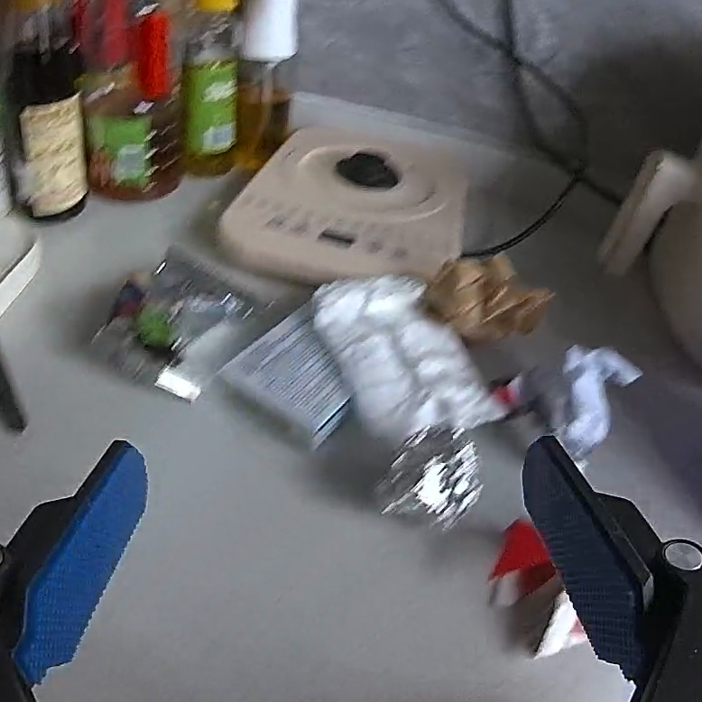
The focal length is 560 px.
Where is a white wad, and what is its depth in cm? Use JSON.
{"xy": [396, 353], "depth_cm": 30.0}
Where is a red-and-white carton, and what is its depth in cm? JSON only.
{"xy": [518, 574], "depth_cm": 23.5}
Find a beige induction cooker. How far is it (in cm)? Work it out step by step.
Pixel: (346, 208)
Opposite edges: (231, 200), (463, 216)
Span in pixels = sqrt((463 - 231)**2 + (216 - 200)**2) = 233 px
True span ~ 18.4 cm
Distance = focal length * true span / span in pixels = 560 * 18.4 / 233 = 44.2 cm
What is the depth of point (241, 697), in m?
0.18
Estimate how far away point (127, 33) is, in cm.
35.9
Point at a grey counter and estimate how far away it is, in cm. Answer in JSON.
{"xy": [198, 623], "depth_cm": 20.1}
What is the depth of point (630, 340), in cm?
38.5
